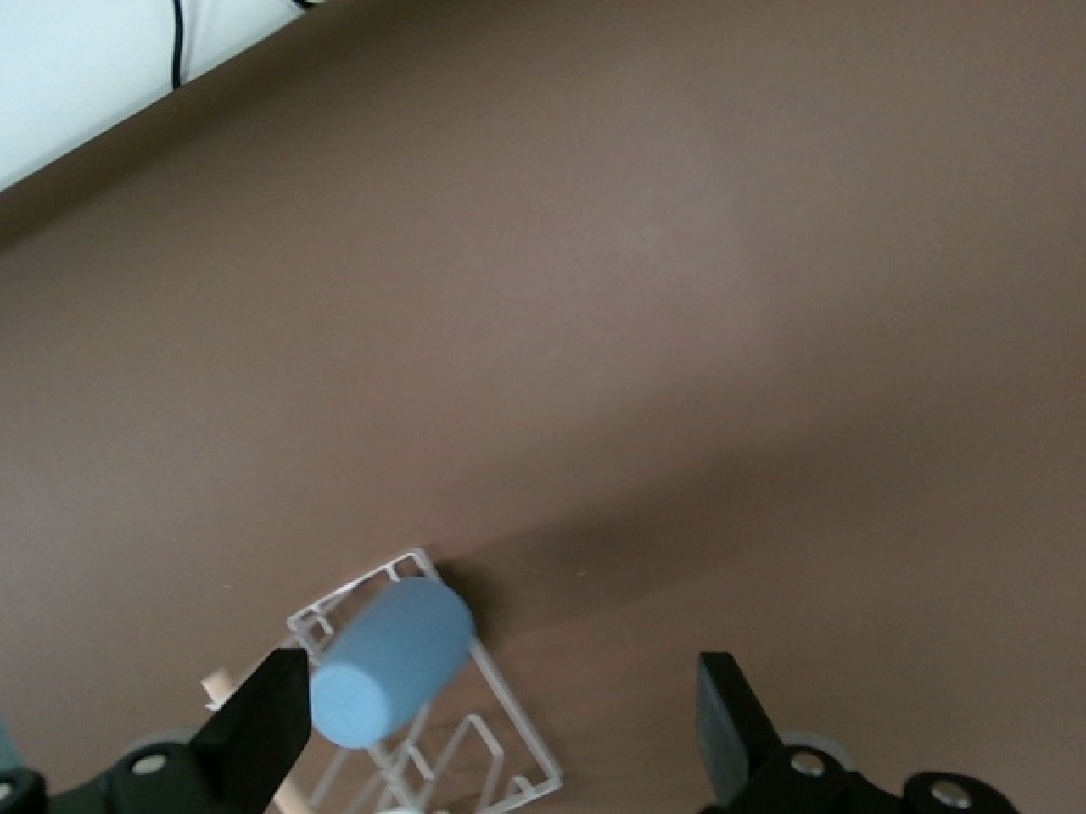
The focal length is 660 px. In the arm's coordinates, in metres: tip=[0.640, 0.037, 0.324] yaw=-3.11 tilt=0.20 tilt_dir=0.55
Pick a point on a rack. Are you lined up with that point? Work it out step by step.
Rack: at (511, 708)
Where the gripper would land: (609, 418)
Gap right in the picture: about -0.078 m
Gap up in the picture: about -0.236 m
Picture right, in the arm's axes = (cos(yaw), sin(yaw)) = (cos(-3.11), sin(-3.11)) = (-1.000, -0.032)
Picture up, in the arm's axes = (-sin(yaw), cos(yaw)) = (0.032, -1.000)
Move = gap right * picture right + gap up * picture up = -0.078 * (-1.000, -0.032) + (-0.236) * (0.032, -1.000) = (0.070, 0.238) m
Target = tip + move = (0.640, 0.037) + (0.070, 0.238) = (0.710, 0.275) m
Length of the move = sqrt(0.070^2 + 0.238^2) = 0.248 m
Lined up (within 0.02 m)? 0.248 >= 0.02, so no
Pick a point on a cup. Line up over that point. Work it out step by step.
Cup: at (392, 662)
Where the gripper would land: (609, 418)
Gap right in the picture: about -0.119 m
Gap up in the picture: about -0.123 m
Picture right, in the arm's axes = (cos(yaw), sin(yaw)) = (cos(-3.11), sin(-3.11)) = (-1.000, -0.032)
Picture up, in the arm's axes = (-sin(yaw), cos(yaw)) = (0.032, -1.000)
Move = gap right * picture right + gap up * picture up = -0.119 * (-1.000, -0.032) + (-0.123) * (0.032, -1.000) = (0.115, 0.127) m
Target = tip + move = (0.640, 0.037) + (0.115, 0.127) = (0.755, 0.164) m
Length of the move = sqrt(0.115^2 + 0.127^2) = 0.171 m
Lined up to begin with (within 0.02 m)? 0.171 >= 0.02, so no
